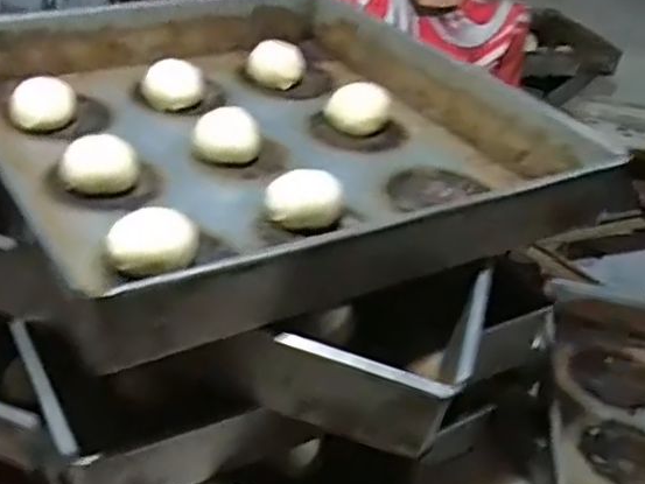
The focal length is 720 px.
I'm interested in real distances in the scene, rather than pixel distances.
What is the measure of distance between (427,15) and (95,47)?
691 mm

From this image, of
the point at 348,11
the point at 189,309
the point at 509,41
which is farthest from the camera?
the point at 509,41

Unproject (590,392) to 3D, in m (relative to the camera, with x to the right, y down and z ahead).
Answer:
(0.288, 0.166, 0.836)

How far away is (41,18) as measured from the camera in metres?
0.640

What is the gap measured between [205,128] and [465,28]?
797 mm

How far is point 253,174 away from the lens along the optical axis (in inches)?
22.92

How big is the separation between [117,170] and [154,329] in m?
0.176

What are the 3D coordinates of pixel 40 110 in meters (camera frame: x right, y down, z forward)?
(-0.234, -0.110, 0.576)

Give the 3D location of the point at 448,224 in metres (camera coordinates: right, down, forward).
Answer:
(0.077, -0.010, 0.472)

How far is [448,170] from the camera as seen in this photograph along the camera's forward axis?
632 mm

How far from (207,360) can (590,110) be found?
5.302 ft

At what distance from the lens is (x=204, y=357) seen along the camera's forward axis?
1.695ft

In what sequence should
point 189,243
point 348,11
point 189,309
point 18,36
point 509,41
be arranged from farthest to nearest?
point 509,41 → point 348,11 → point 18,36 → point 189,243 → point 189,309

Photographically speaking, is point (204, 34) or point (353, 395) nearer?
point (353, 395)

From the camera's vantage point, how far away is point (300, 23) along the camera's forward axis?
0.807m

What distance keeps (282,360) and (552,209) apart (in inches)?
8.66

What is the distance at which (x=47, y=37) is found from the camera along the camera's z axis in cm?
65.3

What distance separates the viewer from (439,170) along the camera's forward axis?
628 millimetres

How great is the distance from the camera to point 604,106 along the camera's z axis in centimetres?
187.7

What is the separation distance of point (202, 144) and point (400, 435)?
10.71 inches

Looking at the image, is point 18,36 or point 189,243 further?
point 18,36

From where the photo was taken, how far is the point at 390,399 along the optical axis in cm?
44.6

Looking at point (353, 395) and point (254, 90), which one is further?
point (254, 90)
